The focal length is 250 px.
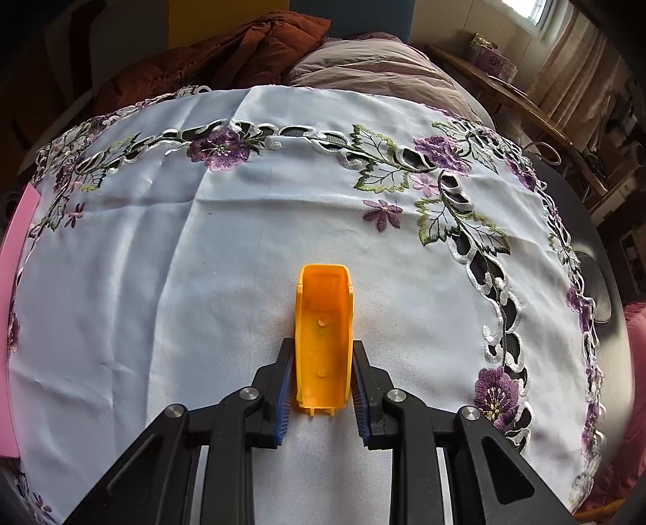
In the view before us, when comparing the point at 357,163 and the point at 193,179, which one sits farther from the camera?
the point at 357,163

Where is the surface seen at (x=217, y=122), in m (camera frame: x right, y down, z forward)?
(-0.101, -0.155, 0.189)

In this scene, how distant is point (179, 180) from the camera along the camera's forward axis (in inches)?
6.19

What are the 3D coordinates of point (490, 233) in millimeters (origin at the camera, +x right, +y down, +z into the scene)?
(143, -42, 172)

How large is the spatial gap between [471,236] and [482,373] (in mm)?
103

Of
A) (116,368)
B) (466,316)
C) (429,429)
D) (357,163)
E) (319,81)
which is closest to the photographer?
(429,429)

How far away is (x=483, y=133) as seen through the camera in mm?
251

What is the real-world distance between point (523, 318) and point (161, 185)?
0.30 m

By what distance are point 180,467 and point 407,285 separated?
0.14 m

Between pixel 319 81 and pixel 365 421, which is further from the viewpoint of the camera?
pixel 319 81

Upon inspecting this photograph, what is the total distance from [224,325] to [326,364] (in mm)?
56

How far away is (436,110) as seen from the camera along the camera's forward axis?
0.26 meters

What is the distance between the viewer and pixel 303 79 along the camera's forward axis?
0.33m

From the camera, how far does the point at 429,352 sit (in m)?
0.13

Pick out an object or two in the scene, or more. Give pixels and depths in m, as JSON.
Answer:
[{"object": "tablecloth", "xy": [141, 303], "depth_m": 0.118}]

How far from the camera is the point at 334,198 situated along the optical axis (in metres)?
0.16

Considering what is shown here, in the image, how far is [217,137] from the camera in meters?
0.18

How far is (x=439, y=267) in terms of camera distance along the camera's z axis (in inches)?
5.98
